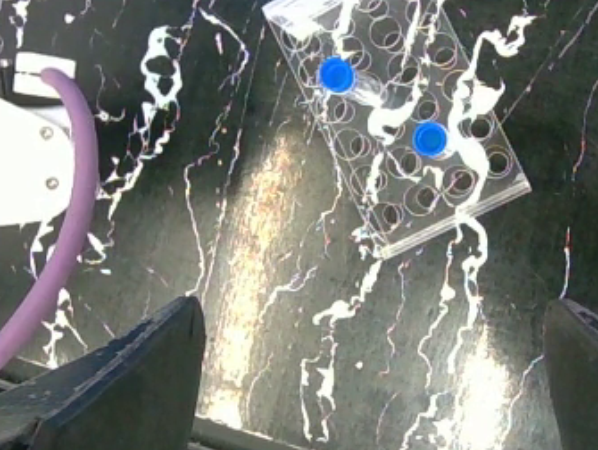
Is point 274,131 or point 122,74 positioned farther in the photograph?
point 122,74

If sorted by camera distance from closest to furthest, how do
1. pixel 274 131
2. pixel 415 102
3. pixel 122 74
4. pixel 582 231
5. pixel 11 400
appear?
pixel 11 400
pixel 582 231
pixel 415 102
pixel 274 131
pixel 122 74

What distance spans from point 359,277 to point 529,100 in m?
0.122

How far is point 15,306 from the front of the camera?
423 mm

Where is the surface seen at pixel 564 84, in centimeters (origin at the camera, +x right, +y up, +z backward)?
(12.8, 6.7, -32.3)

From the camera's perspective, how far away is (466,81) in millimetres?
337

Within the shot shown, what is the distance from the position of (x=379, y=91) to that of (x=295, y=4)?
0.059 meters

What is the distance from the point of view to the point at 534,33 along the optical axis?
12.84 inches

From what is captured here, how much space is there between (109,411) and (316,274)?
0.269 m

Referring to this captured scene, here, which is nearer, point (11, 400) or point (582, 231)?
point (11, 400)

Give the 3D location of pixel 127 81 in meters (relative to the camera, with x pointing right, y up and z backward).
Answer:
(-0.092, 0.078, -0.394)

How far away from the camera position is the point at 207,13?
1.238 ft

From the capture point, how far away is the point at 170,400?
12.8cm

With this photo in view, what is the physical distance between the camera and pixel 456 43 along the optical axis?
337 millimetres

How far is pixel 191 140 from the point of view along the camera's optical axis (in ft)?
1.261

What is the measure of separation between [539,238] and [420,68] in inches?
4.04

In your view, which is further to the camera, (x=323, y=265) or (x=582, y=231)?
(x=323, y=265)

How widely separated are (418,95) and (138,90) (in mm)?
154

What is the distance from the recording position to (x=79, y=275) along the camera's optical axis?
410 millimetres

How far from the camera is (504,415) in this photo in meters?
0.341

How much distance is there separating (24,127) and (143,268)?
0.131 m

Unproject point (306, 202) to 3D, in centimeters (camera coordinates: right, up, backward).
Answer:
(0.4, 1.2, -36.6)

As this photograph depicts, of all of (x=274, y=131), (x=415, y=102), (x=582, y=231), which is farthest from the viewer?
(x=274, y=131)
